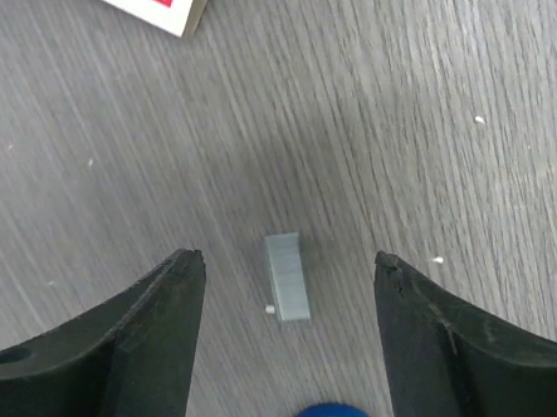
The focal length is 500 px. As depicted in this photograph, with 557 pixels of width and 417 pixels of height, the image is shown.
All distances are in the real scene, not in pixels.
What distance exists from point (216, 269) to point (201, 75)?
0.068 metres

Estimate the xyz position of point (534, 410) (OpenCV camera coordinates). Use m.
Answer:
(0.028, 0.022, 0.052)

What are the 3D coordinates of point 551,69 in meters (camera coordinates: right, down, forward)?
(0.080, -0.041, 0.141)

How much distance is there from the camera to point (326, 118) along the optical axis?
6.05 inches

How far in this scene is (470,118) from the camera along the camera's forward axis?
0.488 ft

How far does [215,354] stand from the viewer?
0.193m

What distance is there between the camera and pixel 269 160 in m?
0.161

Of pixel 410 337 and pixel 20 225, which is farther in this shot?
pixel 20 225

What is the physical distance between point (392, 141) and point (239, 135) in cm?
4.9

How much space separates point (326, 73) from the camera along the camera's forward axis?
0.487 feet

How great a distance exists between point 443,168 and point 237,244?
74mm

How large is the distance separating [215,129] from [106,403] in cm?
10.2

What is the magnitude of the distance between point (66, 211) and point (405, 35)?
0.128 metres

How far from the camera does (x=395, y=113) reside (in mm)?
151

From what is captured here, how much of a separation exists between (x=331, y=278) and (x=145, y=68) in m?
0.093

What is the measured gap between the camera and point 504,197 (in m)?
0.157

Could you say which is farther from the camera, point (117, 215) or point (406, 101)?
point (117, 215)

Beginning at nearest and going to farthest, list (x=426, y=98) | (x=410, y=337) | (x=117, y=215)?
1. (x=410, y=337)
2. (x=426, y=98)
3. (x=117, y=215)

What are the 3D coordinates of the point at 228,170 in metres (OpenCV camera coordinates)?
(-0.016, -0.013, 0.164)

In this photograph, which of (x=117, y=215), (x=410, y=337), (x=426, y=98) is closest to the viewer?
(x=410, y=337)

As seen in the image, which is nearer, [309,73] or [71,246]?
[309,73]

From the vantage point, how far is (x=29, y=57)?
0.515 ft

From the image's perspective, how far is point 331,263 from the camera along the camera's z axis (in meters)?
0.173
